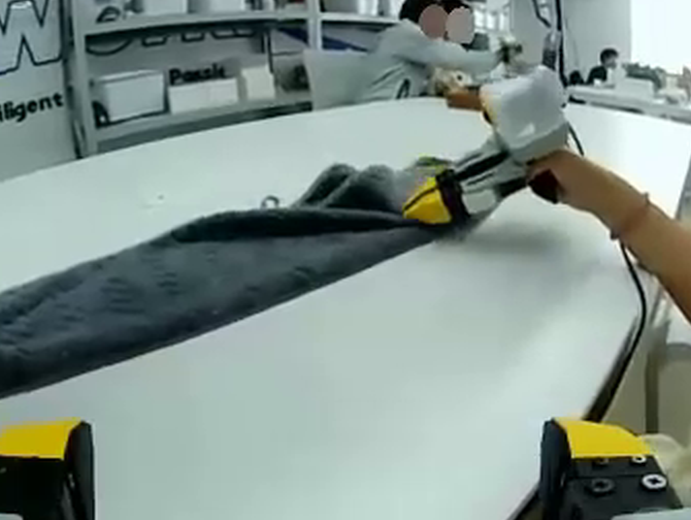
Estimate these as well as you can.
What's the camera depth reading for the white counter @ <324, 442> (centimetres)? 21.4
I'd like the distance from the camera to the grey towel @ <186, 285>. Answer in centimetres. 35.0
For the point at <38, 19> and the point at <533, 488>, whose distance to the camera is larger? point at <38, 19>
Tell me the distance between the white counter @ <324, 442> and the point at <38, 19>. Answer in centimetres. 281.5
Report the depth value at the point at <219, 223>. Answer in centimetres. 42.7
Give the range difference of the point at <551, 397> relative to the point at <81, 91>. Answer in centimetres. -147.3
